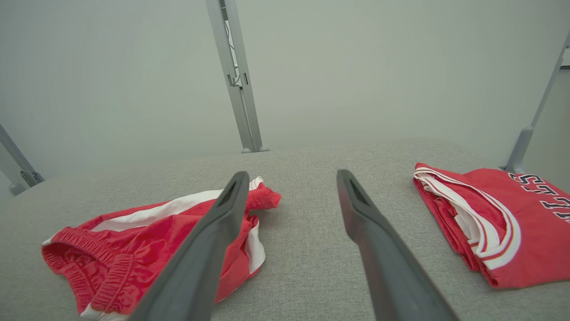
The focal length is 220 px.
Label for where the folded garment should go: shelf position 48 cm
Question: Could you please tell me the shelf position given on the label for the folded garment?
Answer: 48 cm

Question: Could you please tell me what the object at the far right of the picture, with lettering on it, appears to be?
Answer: A folded red garment with white trim

Question: Figure out the depth difference between the point at x=308, y=121 and the closer point at x=310, y=185
Answer: About 39.7 cm further away.

Question: Is the spot at x=151, y=236 farther from the camera than the point at x=522, y=271, or is it the other way around?
Answer: Looks like the spot at x=151, y=236.

Question: Kindly provide the distance between the spot at x=151, y=236 and the point at x=308, y=121.
Answer: Somewhere around 60.1 cm.

Question: What distance separates the point at x=372, y=161 from the camera?
Answer: Around 41.7 cm.

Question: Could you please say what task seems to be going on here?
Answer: Probably folding clothes

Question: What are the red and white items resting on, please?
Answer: A grey, speckled surface

